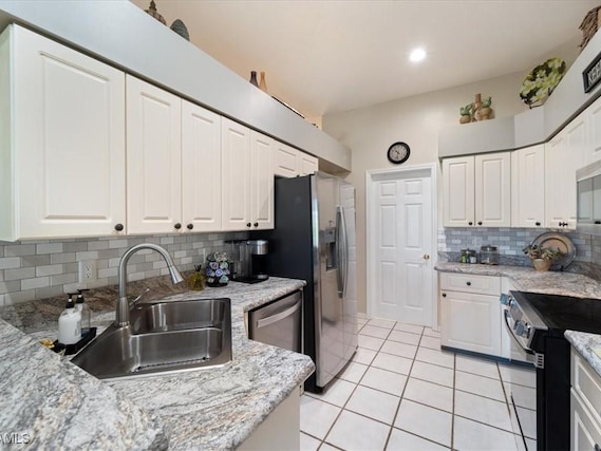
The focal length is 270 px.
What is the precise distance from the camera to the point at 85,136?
118 centimetres

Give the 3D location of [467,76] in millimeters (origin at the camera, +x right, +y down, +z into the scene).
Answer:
(1831, -1638, 3032)

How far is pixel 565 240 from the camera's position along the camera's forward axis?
2673mm

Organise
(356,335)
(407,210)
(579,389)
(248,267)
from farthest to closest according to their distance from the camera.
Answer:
(407,210) → (356,335) → (248,267) → (579,389)

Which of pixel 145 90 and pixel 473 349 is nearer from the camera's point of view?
pixel 145 90

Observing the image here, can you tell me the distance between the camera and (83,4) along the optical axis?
1163 mm

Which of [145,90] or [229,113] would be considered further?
[229,113]

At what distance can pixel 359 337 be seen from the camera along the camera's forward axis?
3251 mm

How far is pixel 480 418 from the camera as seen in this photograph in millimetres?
1887

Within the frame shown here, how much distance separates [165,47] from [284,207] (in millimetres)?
1351

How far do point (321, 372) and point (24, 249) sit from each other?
6.71 ft

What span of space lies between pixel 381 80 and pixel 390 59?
16.2 inches

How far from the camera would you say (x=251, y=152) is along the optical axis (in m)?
2.19

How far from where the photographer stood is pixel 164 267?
6.25 feet

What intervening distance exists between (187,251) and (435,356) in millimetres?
2589

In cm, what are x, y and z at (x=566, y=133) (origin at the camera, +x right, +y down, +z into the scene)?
(211, -73, 220)

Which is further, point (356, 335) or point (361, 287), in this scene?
point (361, 287)

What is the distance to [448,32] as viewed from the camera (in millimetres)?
2295

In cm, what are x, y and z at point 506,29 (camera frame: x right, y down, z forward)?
(170, -162, 228)

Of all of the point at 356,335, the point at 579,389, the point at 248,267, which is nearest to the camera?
the point at 579,389

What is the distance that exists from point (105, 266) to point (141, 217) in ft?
1.45

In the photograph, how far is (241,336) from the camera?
1.17 m

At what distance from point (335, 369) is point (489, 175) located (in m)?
2.51
